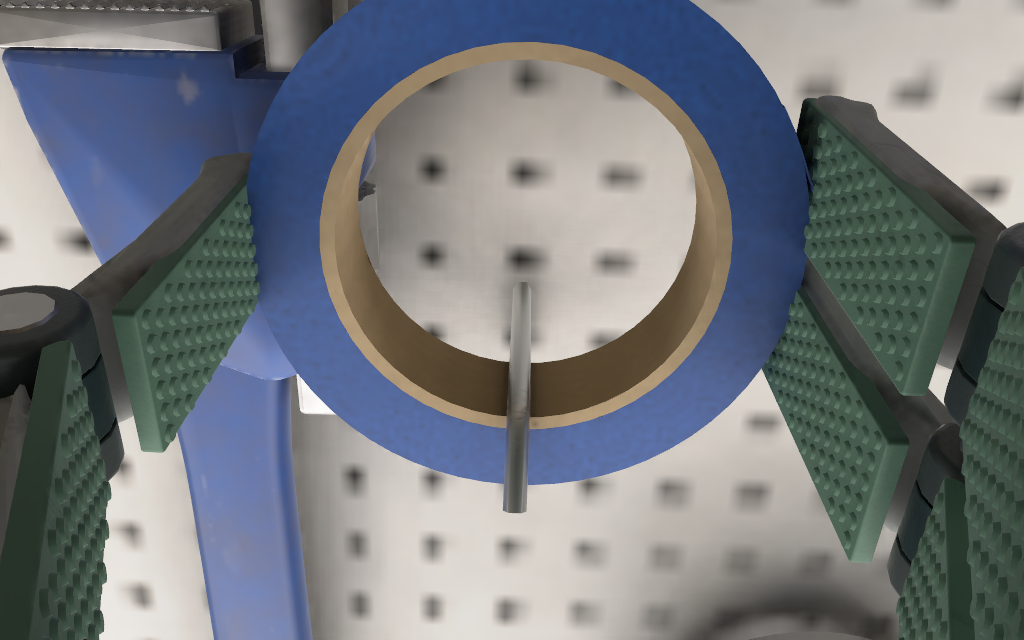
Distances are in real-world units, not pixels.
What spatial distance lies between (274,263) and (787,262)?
0.10 m

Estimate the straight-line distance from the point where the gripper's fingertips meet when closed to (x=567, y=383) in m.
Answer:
0.04

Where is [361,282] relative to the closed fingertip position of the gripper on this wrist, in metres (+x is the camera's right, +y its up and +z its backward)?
(-0.036, -0.004, -0.018)

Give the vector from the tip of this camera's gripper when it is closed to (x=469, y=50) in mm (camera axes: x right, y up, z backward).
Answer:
(-10, 36, 17)

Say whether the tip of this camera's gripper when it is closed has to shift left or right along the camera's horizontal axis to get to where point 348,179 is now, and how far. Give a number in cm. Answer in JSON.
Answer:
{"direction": "left", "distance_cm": 3.5}

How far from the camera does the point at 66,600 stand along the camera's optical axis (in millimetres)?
93

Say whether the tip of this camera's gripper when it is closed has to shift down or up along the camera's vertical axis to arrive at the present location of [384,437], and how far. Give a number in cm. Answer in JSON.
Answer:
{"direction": "down", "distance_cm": 3.8}

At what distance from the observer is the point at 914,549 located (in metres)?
0.14

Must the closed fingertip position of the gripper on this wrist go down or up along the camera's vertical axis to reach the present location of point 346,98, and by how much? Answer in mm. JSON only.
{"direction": "up", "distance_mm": 29}

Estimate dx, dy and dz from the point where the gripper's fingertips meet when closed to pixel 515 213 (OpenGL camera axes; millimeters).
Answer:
(-2, 18, -70)

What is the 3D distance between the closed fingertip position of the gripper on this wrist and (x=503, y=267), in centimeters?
7.7

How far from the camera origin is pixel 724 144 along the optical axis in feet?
0.54

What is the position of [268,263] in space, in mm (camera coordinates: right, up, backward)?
(-49, 11, -177)

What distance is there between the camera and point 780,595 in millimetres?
295

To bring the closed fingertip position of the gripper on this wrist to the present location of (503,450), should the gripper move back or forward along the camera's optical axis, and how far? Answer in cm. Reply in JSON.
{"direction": "forward", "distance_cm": 2.0}

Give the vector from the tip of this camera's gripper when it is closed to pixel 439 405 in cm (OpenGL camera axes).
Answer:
(-1.8, -3.1, -1.5)

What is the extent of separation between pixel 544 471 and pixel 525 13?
0.10m

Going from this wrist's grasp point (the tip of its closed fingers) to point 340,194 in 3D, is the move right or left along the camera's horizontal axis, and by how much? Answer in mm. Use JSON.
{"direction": "left", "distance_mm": 36}

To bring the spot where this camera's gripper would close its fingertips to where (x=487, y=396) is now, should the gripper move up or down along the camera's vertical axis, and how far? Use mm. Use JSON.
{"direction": "down", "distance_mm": 30}

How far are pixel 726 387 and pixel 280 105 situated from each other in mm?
107
